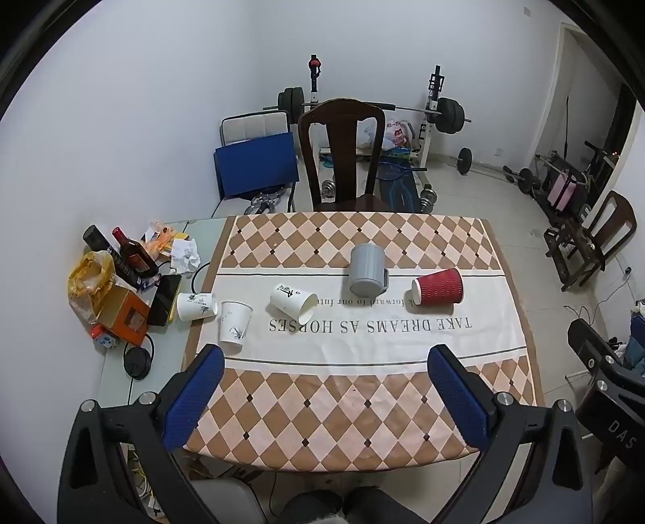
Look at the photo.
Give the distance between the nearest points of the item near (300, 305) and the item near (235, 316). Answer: 45 mm
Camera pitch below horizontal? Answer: 52°
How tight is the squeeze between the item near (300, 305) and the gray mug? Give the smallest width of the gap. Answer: 73 mm
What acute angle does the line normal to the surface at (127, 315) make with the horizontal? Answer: 1°
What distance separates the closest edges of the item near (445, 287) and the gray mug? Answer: 56 mm
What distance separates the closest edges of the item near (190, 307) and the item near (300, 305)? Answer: 133 mm
